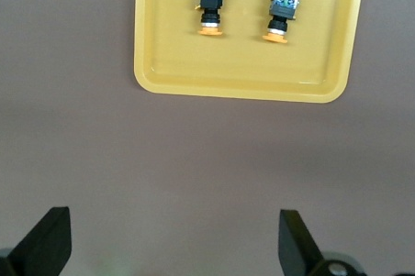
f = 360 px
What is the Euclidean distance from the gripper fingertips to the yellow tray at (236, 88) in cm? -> Around 40.8 centimetres to the yellow tray at (236, 88).
